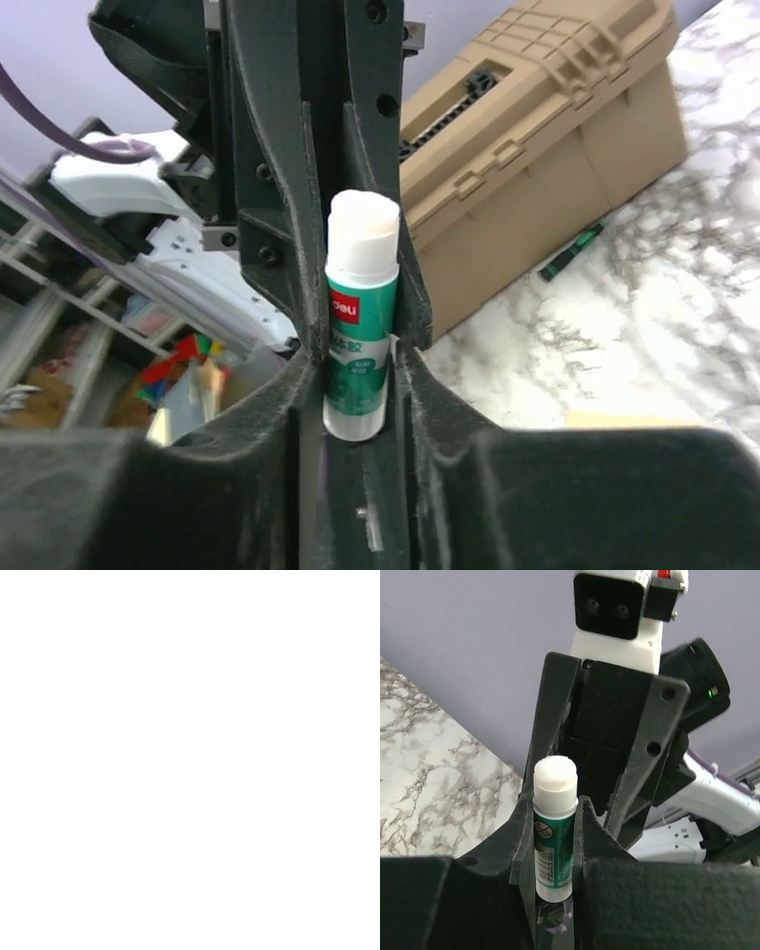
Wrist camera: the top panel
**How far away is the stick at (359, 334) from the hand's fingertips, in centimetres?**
2.8 cm

